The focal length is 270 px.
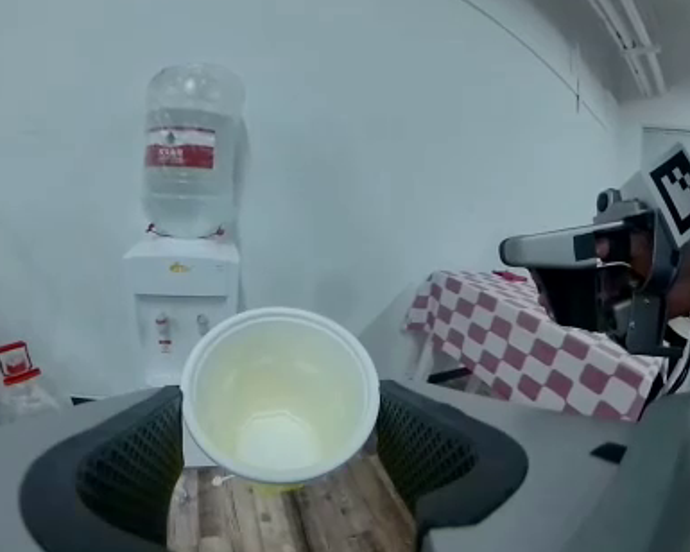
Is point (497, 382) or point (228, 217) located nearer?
point (228, 217)

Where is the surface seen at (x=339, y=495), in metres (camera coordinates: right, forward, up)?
(0.019, 0.871, -0.812)

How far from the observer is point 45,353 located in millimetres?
635

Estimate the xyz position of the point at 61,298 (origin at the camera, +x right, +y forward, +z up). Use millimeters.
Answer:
(-976, 626, -101)

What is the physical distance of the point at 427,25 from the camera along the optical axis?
92.8 cm

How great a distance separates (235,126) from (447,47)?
1.06 m

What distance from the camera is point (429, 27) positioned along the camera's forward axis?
93.5 cm

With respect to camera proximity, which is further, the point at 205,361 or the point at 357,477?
the point at 357,477

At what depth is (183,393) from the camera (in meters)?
0.07

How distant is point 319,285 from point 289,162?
490 millimetres

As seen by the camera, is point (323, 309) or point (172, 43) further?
point (323, 309)

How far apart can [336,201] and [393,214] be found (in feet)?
0.89

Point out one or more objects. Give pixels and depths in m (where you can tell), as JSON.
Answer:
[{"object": "dispenser", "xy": [178, 316], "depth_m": 0.617}, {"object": "cup", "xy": [278, 396]}]

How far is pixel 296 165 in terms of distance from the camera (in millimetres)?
893

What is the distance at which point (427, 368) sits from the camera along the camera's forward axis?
1320 mm

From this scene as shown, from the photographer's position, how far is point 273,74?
75.1 centimetres

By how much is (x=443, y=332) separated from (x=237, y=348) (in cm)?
121.8

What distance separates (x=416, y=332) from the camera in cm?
142.2
